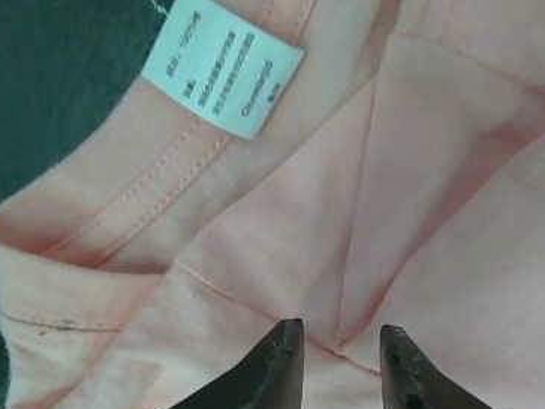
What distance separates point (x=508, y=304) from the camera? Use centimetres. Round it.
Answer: 14 centimetres or so.
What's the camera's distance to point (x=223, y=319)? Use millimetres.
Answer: The camera is 155 millimetres from point (x=223, y=319).
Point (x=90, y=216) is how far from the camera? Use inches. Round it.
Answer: 6 inches, roughly.
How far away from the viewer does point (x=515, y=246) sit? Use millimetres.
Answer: 139 millimetres.
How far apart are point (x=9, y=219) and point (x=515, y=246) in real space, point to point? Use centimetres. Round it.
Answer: 13 centimetres or so.
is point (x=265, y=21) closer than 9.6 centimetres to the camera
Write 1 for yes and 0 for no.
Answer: 0
